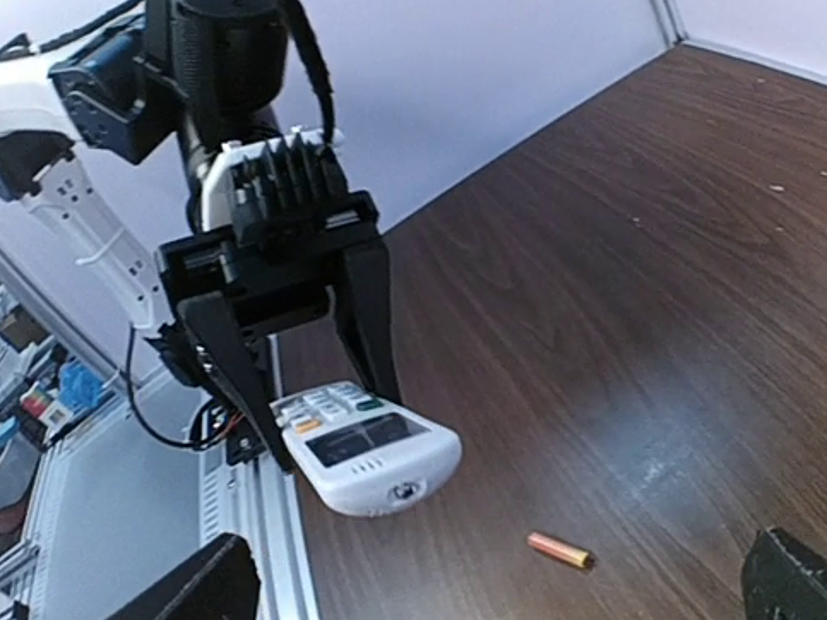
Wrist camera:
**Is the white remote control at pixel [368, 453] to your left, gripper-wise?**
yes

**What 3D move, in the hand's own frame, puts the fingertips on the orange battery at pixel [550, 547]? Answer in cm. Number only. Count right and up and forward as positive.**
(3.5, -21.8, 18.0)

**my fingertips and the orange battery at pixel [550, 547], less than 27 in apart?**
yes

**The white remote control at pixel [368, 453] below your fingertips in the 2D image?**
no

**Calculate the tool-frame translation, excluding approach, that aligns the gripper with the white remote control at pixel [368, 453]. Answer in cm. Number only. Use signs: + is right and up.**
(-3.9, -3.3)

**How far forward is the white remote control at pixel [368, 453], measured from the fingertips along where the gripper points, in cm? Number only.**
6.8

